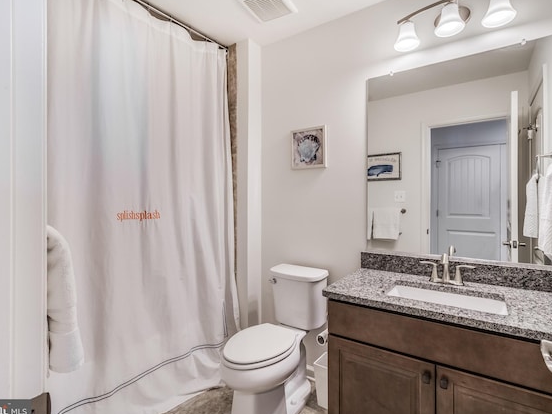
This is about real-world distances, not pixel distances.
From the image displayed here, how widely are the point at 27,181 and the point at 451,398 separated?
55.4 inches

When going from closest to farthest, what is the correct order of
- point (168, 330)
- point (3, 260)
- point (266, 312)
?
point (3, 260)
point (168, 330)
point (266, 312)

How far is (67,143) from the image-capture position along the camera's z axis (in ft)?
4.74

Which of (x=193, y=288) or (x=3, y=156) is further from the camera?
(x=193, y=288)

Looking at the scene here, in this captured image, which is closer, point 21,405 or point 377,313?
point 21,405

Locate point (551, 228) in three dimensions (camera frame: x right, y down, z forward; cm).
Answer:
(107, 8, 112)

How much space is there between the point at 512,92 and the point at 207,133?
69.6 inches

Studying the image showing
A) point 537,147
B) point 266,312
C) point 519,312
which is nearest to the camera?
point 519,312

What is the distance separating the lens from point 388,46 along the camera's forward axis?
1753mm

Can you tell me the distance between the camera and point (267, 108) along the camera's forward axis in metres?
2.26

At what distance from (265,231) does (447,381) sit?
1.47m

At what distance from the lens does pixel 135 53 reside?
1.72m

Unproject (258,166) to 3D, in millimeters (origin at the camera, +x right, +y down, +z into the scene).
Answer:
(-132, -312, 2288)

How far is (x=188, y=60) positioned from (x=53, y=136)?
3.24 ft

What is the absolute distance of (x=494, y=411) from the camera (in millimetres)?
1008

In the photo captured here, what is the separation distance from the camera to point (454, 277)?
4.96 feet

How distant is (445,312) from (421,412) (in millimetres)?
409

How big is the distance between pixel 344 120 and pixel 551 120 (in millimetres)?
1011

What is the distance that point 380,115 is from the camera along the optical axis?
5.88ft

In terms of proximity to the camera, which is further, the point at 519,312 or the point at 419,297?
the point at 419,297

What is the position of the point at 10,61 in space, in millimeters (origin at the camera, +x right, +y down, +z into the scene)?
(-337, -185, 384)

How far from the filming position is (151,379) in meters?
1.75

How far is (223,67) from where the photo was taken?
2237mm
